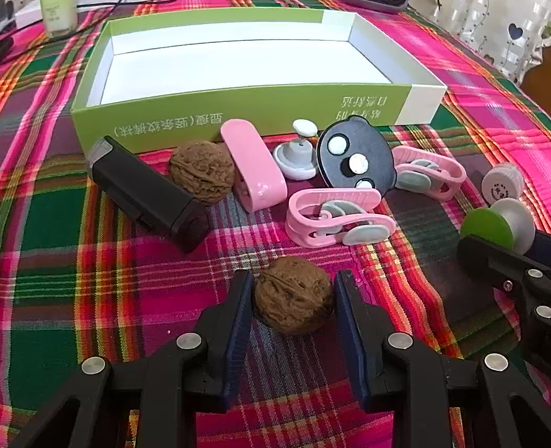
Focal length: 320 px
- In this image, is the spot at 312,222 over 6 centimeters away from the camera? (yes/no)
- Yes
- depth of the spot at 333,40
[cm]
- 28.4 centimeters
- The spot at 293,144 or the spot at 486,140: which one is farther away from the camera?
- The spot at 486,140
